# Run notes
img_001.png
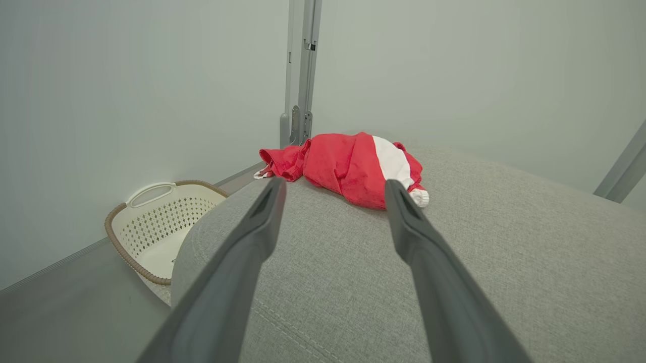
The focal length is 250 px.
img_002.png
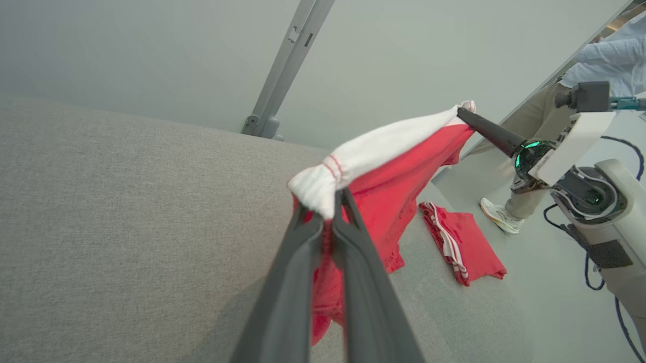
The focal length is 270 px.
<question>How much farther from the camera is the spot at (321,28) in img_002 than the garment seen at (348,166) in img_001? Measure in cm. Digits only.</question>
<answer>31</answer>
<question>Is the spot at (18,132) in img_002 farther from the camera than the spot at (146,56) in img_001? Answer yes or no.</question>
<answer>no</answer>
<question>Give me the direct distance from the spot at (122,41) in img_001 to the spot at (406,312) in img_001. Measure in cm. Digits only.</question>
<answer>63</answer>
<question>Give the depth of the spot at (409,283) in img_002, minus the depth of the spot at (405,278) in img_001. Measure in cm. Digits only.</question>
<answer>18</answer>
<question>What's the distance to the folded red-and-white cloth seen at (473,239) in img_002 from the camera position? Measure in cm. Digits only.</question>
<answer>56</answer>
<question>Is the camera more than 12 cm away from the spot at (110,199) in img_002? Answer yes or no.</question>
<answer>yes</answer>
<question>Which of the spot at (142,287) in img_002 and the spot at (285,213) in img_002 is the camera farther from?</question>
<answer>spot at (285,213) in img_002</answer>
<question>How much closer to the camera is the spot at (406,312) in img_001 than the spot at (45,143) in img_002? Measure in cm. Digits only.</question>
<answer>6</answer>
